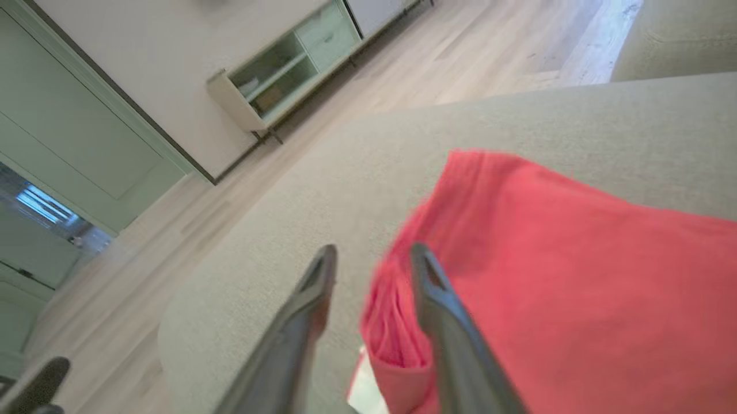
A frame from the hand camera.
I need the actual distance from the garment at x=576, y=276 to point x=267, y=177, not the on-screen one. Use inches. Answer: About 66.8 in, straight-line.
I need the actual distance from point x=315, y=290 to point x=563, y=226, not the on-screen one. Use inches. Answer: About 4.1 in, straight-line.
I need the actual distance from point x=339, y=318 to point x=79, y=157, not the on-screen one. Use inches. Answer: About 111.5 in, straight-line.
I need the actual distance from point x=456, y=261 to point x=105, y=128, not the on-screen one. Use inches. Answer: About 113.7 in, straight-line.
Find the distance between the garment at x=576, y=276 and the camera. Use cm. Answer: Maybe 10.6 cm.
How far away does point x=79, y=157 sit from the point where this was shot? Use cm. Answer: 199.3 cm from the camera.
